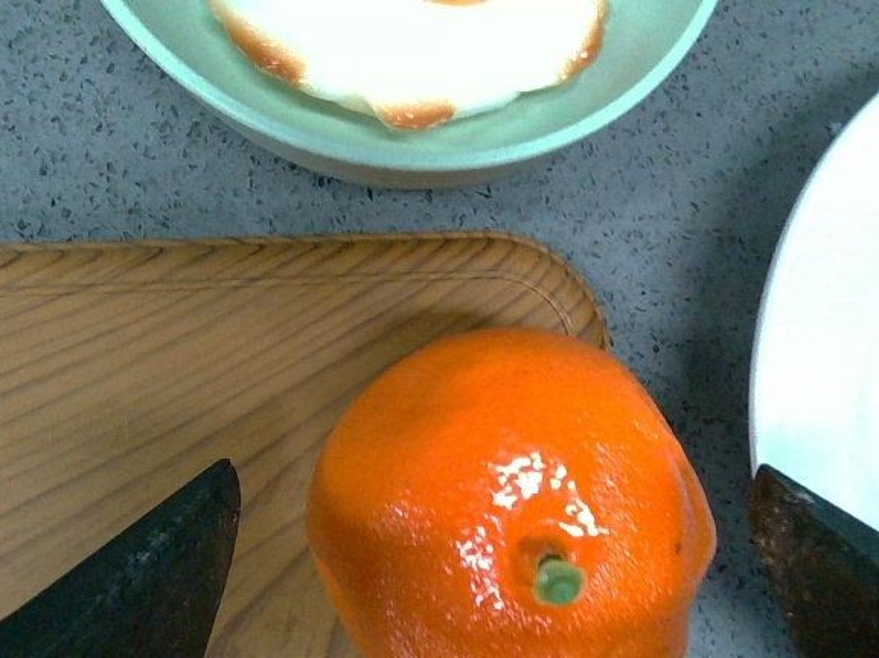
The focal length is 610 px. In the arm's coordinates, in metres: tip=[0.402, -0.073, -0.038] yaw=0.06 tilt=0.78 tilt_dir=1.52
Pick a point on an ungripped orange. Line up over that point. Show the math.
Ungripped orange: pixel (509, 526)
Where the gripper would land: (493, 484)
Offset right in the image ≈ 0.000 m
Offset up in the image ≈ -0.007 m
Image right, in the arm's axes = (cos(yaw), sin(yaw)) = (cos(0.06), sin(0.06)) = (0.998, 0.060)
Image up, in the arm's axes = (-sin(yaw), cos(yaw)) = (-0.060, 0.998)
Move = offset right × image right + offset up × image up = 0.000 × (0.998, 0.060) + (-0.007) × (-0.060, 0.998) = (0.000, -0.007) m
Target = tip + move = (0.402, -0.073) + (0.000, -0.007) = (0.402, -0.080) m
Distance to move = √(0.000² + (-0.007)²) = 0.007 m
Lined up before the move (within 0.02 m)? 0.007 < 0.02, so yes
